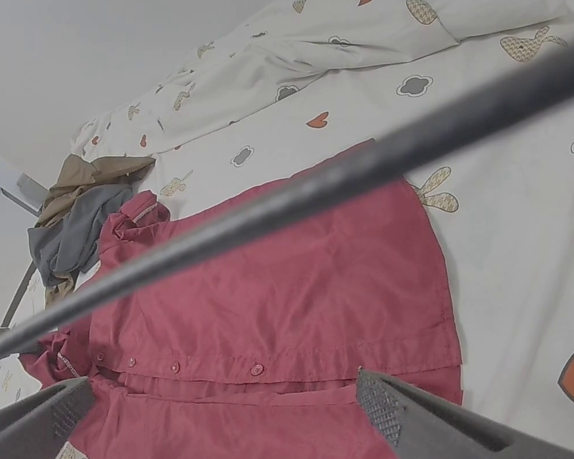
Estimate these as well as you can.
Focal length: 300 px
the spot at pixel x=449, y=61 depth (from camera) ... 34.6 centimeters
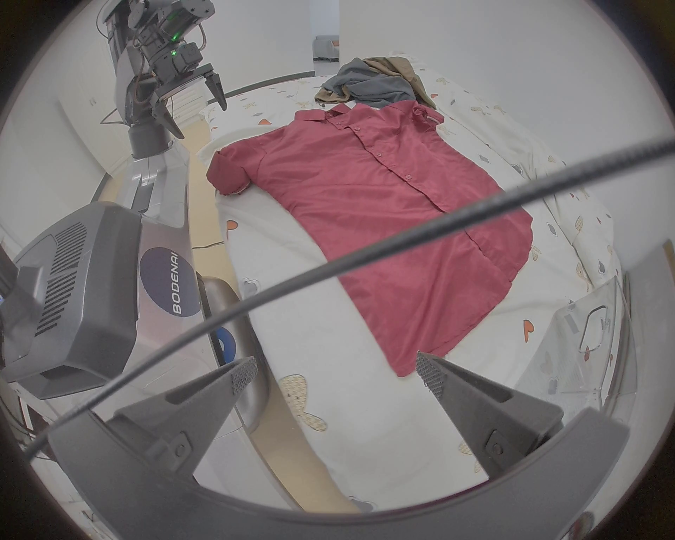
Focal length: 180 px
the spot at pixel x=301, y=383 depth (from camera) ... 19.5 centimeters
